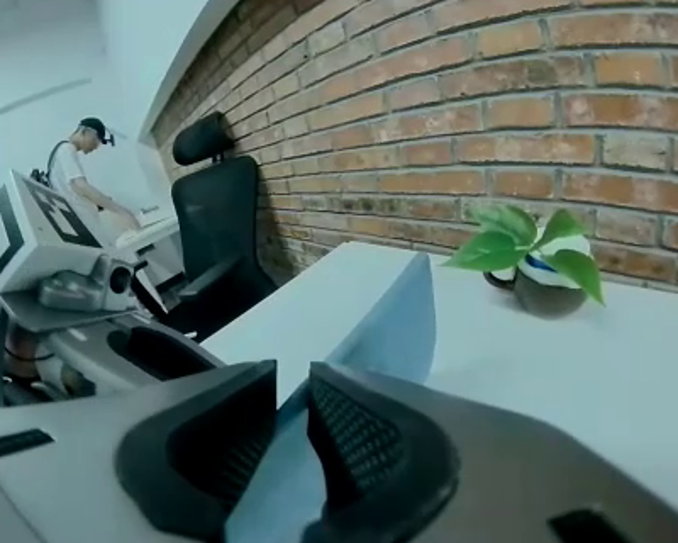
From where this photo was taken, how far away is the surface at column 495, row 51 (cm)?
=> 29.7 cm
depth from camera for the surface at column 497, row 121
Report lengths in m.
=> 0.363 m
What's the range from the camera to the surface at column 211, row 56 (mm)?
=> 707 mm
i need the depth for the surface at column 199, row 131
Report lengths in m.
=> 0.862 m
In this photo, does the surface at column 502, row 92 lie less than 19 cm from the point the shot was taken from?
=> no
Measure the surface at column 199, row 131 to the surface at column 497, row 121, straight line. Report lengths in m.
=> 1.036 m
